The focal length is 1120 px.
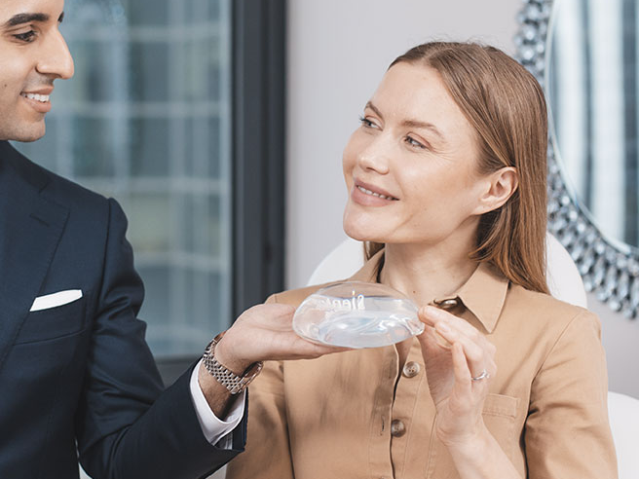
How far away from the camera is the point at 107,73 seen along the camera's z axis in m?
3.04

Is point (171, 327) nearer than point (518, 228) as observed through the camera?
No

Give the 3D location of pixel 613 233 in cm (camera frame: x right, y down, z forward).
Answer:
(54, -1, 213)

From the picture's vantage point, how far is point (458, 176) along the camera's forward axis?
1.45 m

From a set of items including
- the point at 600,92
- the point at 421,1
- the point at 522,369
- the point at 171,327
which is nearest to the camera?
the point at 522,369

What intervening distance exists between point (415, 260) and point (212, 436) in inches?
14.3

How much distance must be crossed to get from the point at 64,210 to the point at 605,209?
104cm

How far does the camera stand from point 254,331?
142 cm

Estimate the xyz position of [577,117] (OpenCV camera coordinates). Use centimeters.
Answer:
(50, -24, 223)

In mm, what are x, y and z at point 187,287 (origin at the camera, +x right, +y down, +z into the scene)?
(-374, 137, 3161)

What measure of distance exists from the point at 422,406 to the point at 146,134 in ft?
5.93

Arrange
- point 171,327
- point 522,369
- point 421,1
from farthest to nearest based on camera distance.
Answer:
point 171,327
point 421,1
point 522,369

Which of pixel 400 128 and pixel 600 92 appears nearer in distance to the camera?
pixel 400 128

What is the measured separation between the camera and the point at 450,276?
1.55 meters

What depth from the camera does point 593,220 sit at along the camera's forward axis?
2172 mm

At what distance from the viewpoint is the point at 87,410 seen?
64.8 inches

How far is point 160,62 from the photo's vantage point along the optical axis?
3.10 m

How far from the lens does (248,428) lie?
62.3 inches

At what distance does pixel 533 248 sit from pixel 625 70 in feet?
2.26

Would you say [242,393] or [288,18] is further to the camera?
[288,18]

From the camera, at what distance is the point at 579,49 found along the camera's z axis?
2.23 meters

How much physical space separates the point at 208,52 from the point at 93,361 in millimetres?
1702

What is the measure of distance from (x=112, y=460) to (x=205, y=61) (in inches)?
70.4
